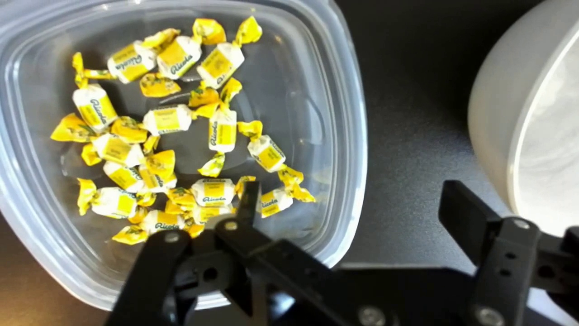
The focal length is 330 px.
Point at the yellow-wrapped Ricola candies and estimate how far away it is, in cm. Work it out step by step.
Location: (167, 118)
Edge pixels: (143, 123), (213, 112)
Size in the image = √((213 - 143)² + (123 - 112)²) = 71 px
Real size ≈ 4.0 cm
Depth = focal length × real size / size in the image = 330 × 4.0 / 71 = 18.6 cm
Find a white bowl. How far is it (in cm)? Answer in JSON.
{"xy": [501, 104], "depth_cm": 16.4}
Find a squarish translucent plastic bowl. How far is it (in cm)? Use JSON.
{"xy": [352, 131], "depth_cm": 16.8}
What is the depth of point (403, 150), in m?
0.23
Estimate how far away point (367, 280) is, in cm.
8.9
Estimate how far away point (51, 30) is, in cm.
13.7
